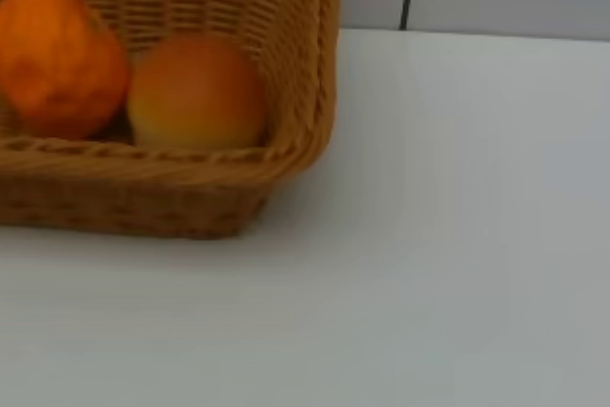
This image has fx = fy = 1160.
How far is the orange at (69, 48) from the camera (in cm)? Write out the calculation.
Real span: about 5.7 cm
Edge pixels: (5, 96), (104, 23)
Apparent span = sqrt((104 - 5)^2 + (96 - 23)^2) = 123 px
Distance = focal length * real span / apparent span = 1160 * 5.7 / 123 = 53.8 cm
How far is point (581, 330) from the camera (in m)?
0.50
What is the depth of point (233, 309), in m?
0.52
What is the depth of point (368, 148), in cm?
59.1
